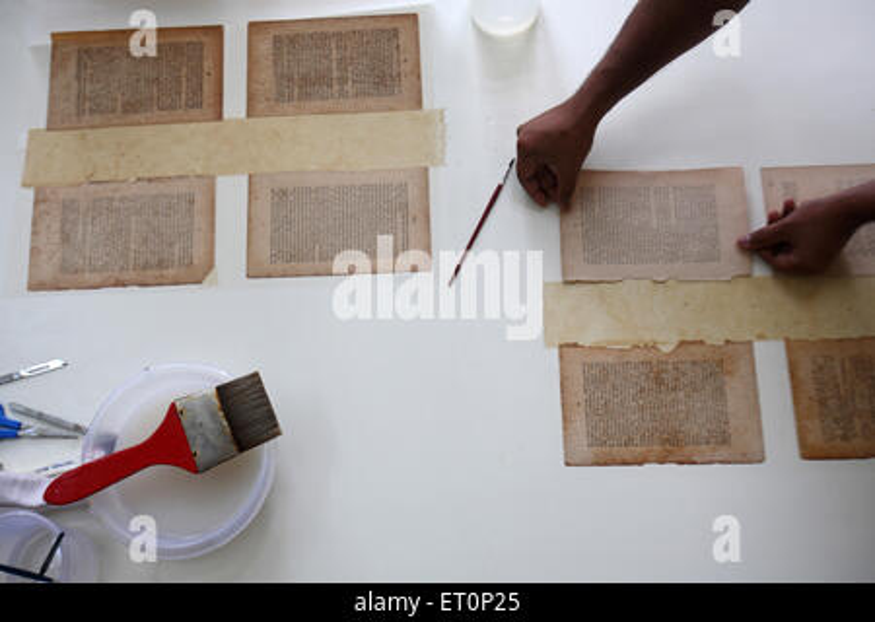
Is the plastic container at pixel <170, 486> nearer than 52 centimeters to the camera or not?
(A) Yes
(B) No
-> (B)
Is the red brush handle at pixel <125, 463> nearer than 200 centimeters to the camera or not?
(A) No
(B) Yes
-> (B)
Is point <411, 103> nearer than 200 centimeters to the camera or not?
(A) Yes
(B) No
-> (A)
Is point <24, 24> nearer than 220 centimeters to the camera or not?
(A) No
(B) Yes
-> (B)
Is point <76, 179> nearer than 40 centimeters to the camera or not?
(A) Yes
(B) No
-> (B)
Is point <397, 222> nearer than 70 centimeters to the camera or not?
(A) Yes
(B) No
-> (B)
